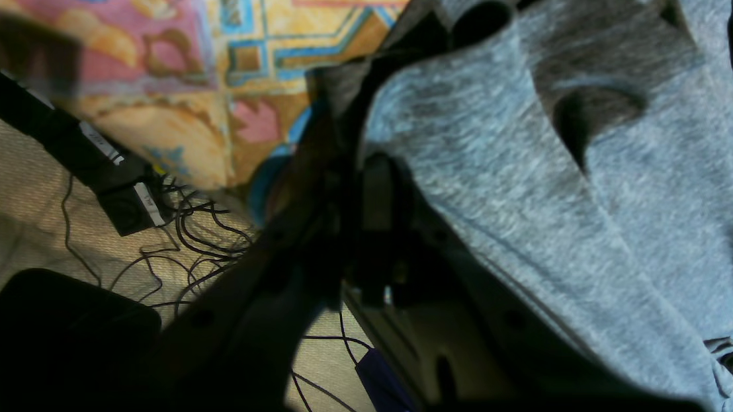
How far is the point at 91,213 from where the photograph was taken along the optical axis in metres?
0.74

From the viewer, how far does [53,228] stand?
72.0cm

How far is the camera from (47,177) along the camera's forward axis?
0.69 m

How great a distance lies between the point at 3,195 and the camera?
2.205 feet

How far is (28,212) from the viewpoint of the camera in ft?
2.28

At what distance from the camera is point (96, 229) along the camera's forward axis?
750mm

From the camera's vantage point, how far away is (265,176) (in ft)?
0.46

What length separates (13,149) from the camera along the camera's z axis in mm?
653

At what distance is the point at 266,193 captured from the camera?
143mm

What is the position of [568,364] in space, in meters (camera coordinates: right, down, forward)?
(0.031, 0.025, 0.055)

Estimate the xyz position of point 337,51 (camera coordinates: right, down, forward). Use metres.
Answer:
(-0.011, -0.057, 0.132)
